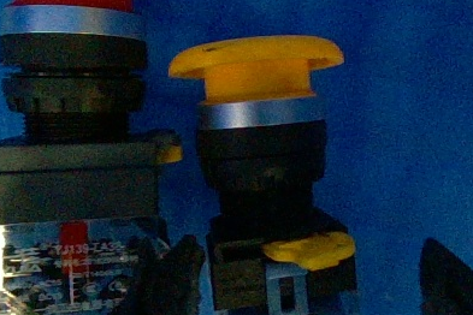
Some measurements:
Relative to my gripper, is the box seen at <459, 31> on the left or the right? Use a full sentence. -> To center on the box seen at <459, 31>, the arm must translate right.
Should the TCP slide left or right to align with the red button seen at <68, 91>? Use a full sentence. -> Measured against the claw, the red button seen at <68, 91> lies left.
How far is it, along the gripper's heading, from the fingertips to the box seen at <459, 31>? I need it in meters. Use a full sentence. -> Projected onto the approach axis, the distance from the fingertips to the box seen at <459, 31> comes to 0.080 meters.
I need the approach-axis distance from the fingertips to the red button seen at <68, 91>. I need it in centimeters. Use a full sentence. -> The red button seen at <68, 91> lies ahead of the gripper tips, along the gripper axis, by 1.6 centimeters.
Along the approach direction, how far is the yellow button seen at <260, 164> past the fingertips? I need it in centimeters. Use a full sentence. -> Counting only the direction the gripper points, the yellow button seen at <260, 164> is ahead of the jaw tips by 1.5 centimeters.
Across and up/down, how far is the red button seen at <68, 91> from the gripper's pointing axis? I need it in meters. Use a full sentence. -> Move the gripper 0.049 meters to the left and 0.030 meters up.
